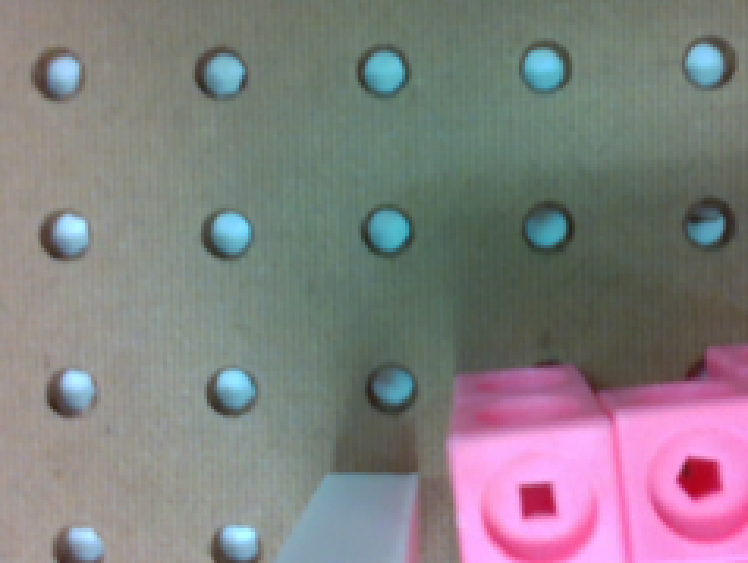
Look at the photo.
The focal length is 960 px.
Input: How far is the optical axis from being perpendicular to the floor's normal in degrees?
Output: 82 deg
